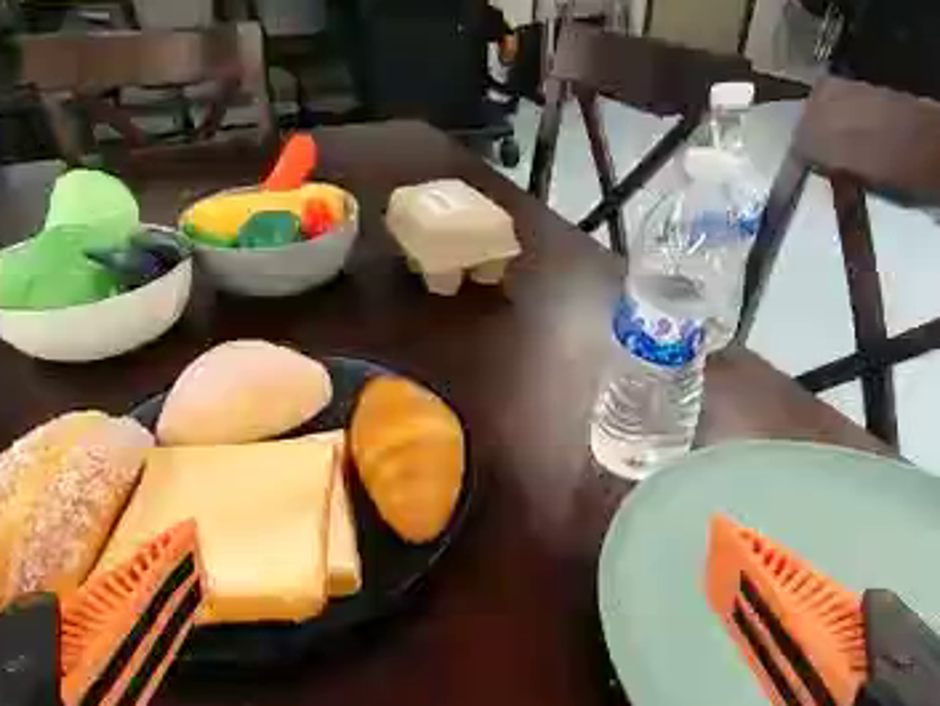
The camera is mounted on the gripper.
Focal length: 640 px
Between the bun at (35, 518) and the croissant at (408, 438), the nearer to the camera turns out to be the bun.
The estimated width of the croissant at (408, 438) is 6.4 centimetres.
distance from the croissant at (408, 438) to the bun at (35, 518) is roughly 18.3 centimetres
